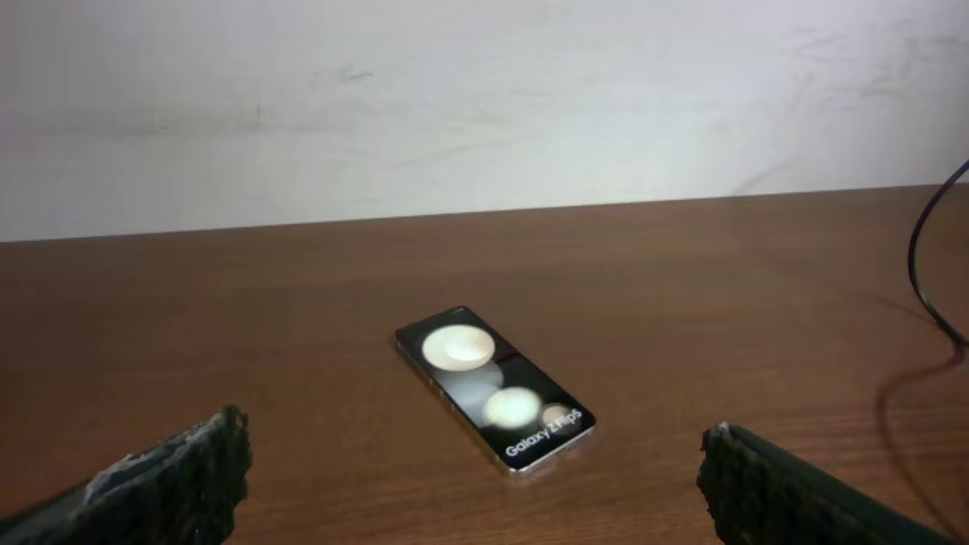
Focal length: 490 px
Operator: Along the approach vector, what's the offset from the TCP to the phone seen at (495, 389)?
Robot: 20.2 cm
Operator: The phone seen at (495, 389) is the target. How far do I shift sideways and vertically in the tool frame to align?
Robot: 0.8 cm right / 15.1 cm down
